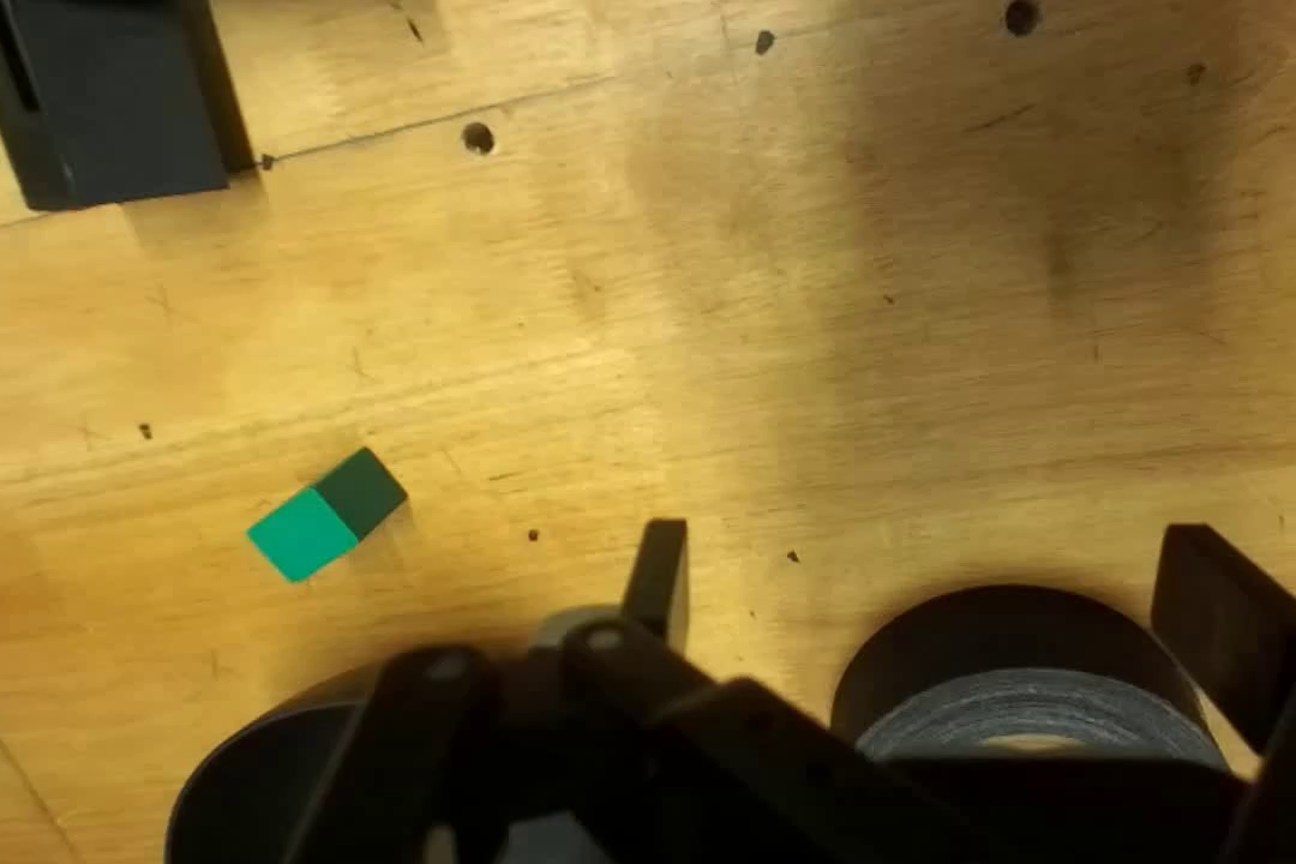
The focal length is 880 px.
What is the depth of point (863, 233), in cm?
26.2
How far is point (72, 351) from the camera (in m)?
0.306
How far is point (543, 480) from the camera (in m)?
0.304
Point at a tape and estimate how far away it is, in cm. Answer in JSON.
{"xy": [1012, 661], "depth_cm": 26.1}
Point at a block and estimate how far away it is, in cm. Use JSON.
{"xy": [329, 517], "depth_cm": 28.0}
